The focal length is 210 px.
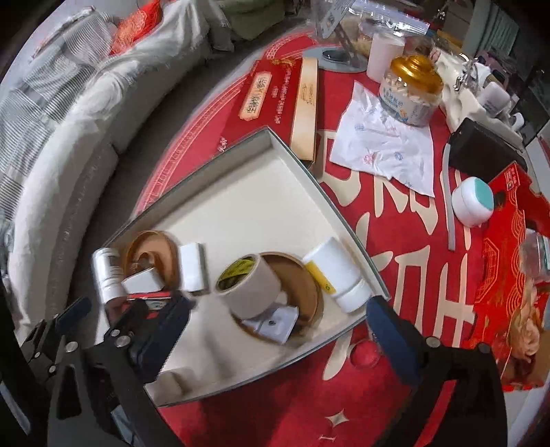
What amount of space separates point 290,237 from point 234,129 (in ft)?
0.545

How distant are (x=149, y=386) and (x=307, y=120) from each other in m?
0.360

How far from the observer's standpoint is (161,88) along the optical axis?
0.750m

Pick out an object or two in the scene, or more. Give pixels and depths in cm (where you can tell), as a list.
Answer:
- long red box [272, 89]: 27.7 cm
- grey-rimmed tray [248, 206]: 22.3 cm
- teal-topped jar [473, 203]
- napkin [385, 144]: 24.7 cm
- yellow-labelled white bottle [335, 271]: 16.7 cm
- gold-lidded jar [411, 91]: 20.6 cm

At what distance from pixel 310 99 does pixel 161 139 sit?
0.935 m

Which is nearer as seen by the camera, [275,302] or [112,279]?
[275,302]

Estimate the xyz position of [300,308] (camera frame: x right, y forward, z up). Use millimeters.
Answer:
(21, 183, -66)

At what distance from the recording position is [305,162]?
233mm

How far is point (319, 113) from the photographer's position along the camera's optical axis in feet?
0.915

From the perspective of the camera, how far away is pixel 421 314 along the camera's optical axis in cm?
18.6

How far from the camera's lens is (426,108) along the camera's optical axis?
21.8 centimetres

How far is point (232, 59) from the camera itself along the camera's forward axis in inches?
42.97

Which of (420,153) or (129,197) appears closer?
(420,153)

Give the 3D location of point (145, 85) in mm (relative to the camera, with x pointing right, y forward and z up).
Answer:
(-586, 626, 665)

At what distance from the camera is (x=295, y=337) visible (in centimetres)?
18.4

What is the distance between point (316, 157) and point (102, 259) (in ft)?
0.995

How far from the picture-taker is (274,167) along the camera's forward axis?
23.1 centimetres

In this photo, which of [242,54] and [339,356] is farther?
[242,54]
